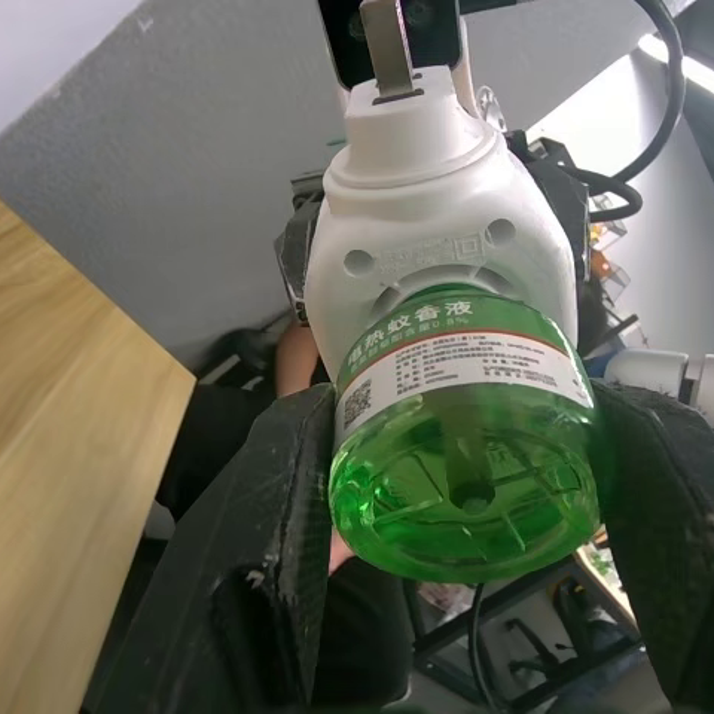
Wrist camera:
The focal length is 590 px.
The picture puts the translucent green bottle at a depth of 0.078m.
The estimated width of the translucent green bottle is 0.036m.
